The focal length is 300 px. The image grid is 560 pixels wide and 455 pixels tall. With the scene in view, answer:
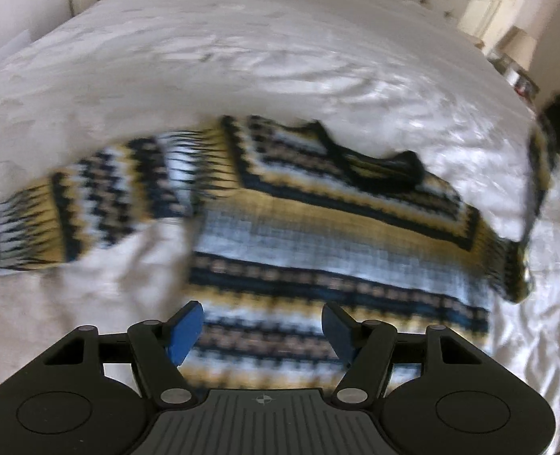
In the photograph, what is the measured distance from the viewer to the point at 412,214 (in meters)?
0.38

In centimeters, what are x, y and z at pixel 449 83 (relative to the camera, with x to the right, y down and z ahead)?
(52.1, -44.1, 72.7)

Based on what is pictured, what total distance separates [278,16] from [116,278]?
771 mm

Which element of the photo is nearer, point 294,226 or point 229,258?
point 229,258

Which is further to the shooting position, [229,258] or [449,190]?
[449,190]

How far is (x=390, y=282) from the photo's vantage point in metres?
0.32

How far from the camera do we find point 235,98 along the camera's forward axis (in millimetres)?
420

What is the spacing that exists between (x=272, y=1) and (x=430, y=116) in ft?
1.97

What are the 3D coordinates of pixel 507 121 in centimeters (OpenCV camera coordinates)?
(77.0, -36.4, 73.7)

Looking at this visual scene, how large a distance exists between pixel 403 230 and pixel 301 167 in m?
0.15

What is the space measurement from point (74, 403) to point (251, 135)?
1.160 feet

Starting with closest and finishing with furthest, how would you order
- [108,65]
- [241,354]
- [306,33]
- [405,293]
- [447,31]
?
[241,354] < [405,293] < [108,65] < [306,33] < [447,31]

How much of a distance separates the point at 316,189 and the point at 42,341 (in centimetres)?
34.4

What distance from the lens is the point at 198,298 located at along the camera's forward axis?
258mm

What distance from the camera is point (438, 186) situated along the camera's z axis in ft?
1.40

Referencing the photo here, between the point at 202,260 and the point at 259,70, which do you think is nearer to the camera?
the point at 202,260

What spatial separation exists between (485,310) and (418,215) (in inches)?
6.56

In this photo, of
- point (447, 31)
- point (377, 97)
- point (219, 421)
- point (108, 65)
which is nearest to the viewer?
point (219, 421)

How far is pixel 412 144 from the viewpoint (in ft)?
1.56

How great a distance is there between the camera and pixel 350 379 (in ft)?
0.22

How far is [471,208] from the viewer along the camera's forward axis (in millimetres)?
431

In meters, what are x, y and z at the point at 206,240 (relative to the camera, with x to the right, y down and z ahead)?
(-0.073, 0.013, 0.289)

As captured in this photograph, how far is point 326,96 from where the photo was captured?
486mm
